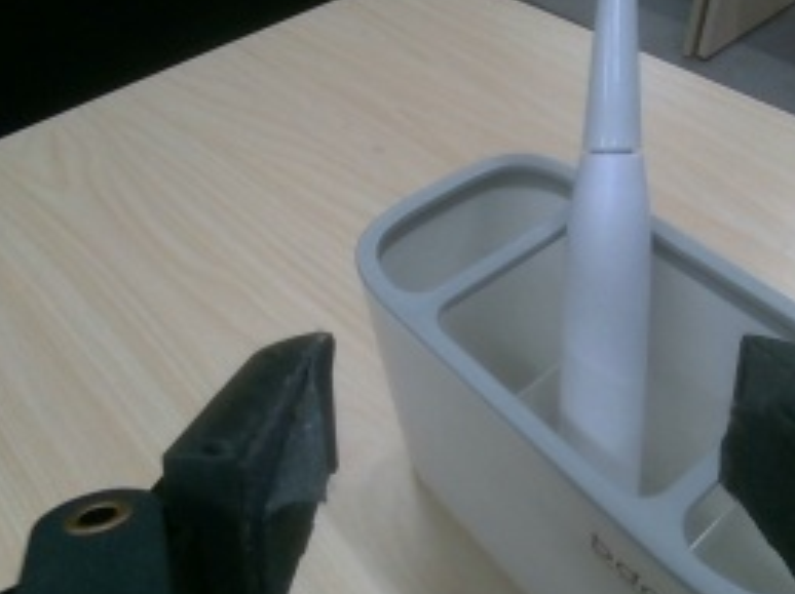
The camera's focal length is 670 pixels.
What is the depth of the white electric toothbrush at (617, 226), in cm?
17.6
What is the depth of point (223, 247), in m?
0.352
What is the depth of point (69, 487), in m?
0.266
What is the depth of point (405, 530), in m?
0.251
